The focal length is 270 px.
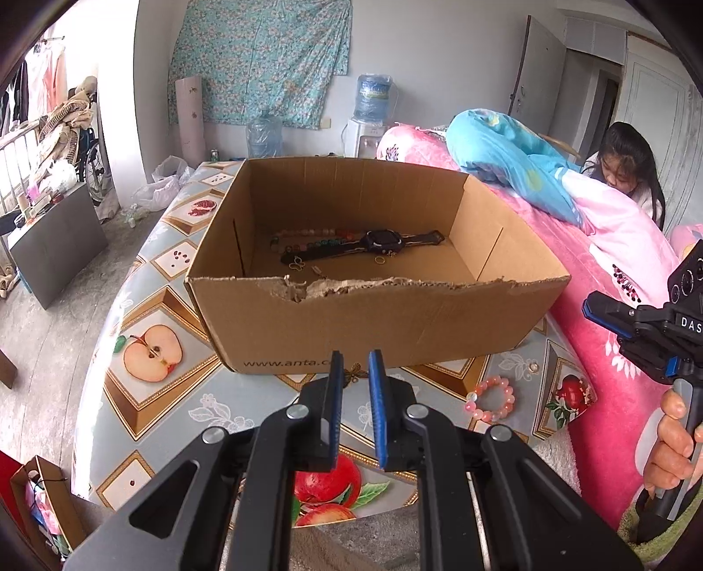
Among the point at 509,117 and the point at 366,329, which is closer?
the point at 366,329

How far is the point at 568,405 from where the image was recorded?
0.677 ft

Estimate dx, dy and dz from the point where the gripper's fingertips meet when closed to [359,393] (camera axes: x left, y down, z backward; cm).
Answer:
(-0.6, 4.6, -8.2)

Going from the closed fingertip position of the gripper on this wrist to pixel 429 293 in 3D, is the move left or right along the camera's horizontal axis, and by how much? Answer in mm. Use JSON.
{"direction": "right", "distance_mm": 47}

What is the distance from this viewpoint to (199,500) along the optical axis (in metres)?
0.041

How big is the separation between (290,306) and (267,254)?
0.617 ft

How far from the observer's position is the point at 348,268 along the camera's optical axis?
318 mm

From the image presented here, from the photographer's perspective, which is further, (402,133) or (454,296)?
(402,133)

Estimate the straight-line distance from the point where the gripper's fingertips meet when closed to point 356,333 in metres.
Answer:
0.052

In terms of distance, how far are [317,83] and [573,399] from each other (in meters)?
2.214

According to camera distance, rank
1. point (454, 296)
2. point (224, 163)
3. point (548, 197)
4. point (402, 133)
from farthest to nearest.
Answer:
point (402, 133), point (224, 163), point (548, 197), point (454, 296)

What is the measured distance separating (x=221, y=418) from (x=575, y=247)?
2.042 ft

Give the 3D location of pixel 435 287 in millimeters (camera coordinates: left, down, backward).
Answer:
(-50, -5, -155)

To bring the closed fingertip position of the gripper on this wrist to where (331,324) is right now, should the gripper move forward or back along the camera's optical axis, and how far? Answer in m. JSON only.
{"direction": "forward", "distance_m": 0.041}

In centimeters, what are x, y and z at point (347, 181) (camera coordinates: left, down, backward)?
(0.6, -14.3, -31.5)

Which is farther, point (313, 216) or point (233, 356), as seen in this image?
point (313, 216)

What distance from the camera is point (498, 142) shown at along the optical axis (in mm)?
455

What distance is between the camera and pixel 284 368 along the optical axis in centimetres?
20.8

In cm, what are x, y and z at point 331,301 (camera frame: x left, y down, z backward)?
(1.2, 0.4, -15.4)

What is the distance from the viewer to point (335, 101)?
169.6 cm

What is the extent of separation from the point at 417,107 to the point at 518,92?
1.128 metres

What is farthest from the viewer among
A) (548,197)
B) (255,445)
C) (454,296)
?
(548,197)

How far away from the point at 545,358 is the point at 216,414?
341mm

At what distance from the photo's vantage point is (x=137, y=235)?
3.517 ft

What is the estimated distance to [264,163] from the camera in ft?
0.920

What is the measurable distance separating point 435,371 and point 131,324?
315mm

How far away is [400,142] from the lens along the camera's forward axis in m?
0.790
